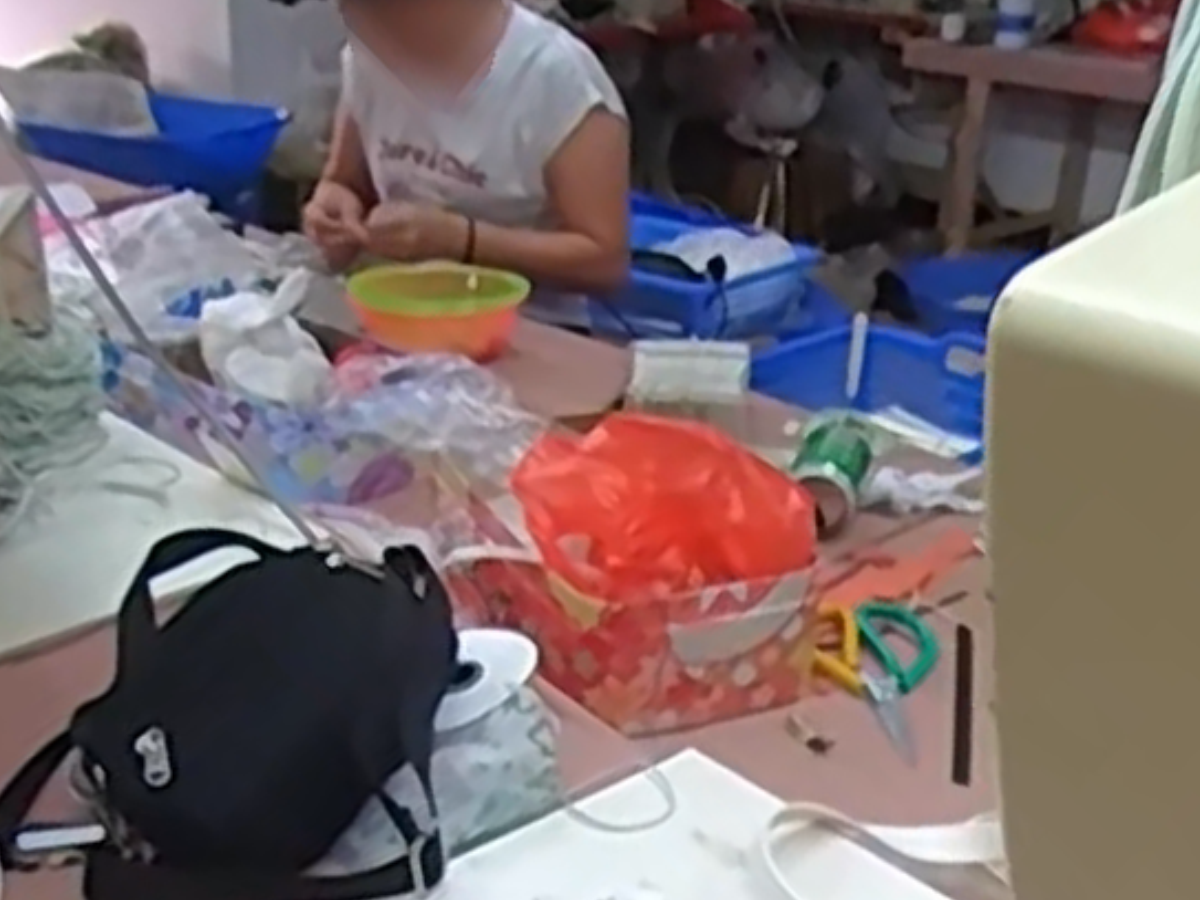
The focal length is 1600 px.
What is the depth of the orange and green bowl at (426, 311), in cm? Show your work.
Opposite edges: (346, 297), (517, 317)
Physical size ~ 19.6 cm
Apparent size = sqrt((517 - 346)**2 + (317 - 297)**2) = 172 px
Distance from the camera = focal length * physical size / apparent size = 1600 * 19.6 / 172 = 182.3 cm
